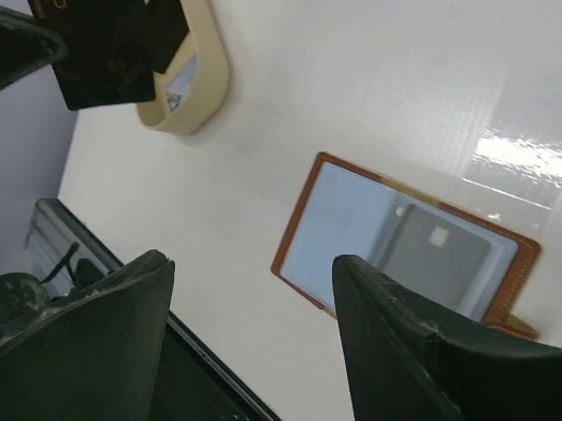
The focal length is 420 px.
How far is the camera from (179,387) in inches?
15.36

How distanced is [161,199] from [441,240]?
283mm

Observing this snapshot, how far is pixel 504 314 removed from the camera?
0.232 meters

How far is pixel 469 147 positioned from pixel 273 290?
0.566 feet

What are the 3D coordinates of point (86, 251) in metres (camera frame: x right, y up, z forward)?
(-0.240, -0.051, 0.514)

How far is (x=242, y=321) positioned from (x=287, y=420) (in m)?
0.082

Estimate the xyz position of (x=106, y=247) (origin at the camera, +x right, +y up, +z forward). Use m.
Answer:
(-0.207, -0.045, 0.499)

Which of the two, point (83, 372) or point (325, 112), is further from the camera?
point (325, 112)

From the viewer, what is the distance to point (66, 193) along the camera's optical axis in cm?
57.6

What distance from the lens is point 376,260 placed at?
276 mm

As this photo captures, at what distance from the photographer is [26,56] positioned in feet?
0.703

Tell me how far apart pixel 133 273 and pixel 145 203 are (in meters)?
0.353

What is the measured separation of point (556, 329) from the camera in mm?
219

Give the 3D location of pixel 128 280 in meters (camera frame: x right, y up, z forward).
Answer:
(-0.039, -0.018, 0.108)

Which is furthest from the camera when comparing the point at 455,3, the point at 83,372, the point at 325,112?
the point at 325,112

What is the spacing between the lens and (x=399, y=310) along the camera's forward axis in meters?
0.092

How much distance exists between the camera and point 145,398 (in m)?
0.117

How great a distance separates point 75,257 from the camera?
0.527 metres

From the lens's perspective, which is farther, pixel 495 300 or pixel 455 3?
pixel 455 3

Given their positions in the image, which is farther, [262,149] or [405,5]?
[262,149]

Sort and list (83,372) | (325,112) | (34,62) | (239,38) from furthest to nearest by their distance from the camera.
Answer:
(239,38) > (325,112) > (34,62) > (83,372)

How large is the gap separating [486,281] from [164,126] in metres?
0.284

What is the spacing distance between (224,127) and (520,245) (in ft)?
0.818
